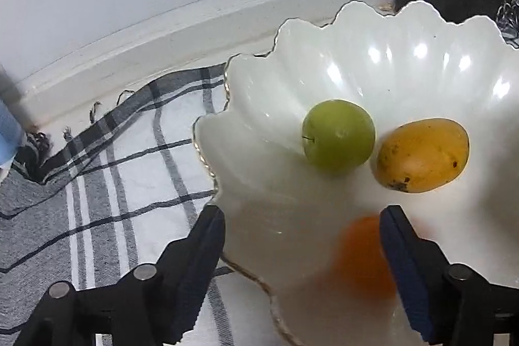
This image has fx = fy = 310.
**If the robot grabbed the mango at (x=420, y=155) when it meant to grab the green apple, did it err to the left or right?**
right

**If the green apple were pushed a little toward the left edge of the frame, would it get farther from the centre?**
no

